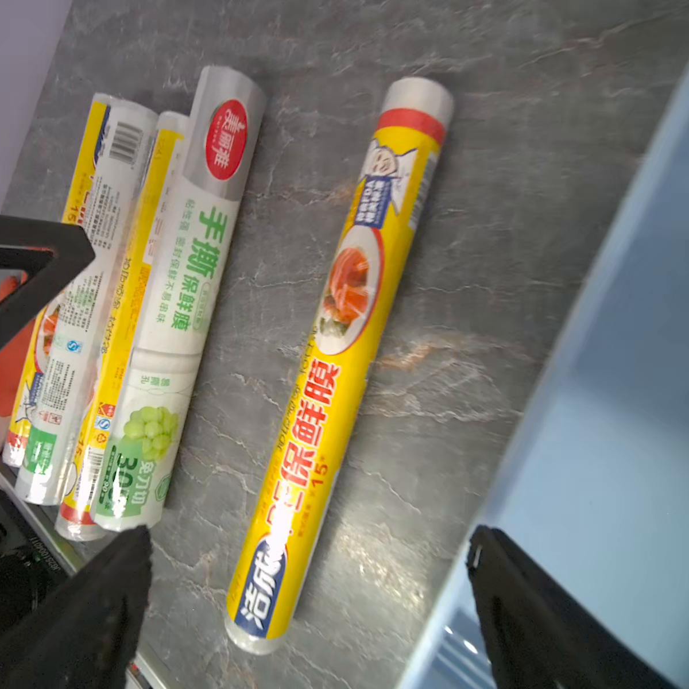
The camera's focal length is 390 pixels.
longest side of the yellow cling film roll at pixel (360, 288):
12.0 inches.
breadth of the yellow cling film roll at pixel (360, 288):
1.4 inches.
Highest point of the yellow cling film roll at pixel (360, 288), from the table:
1.5 inches.
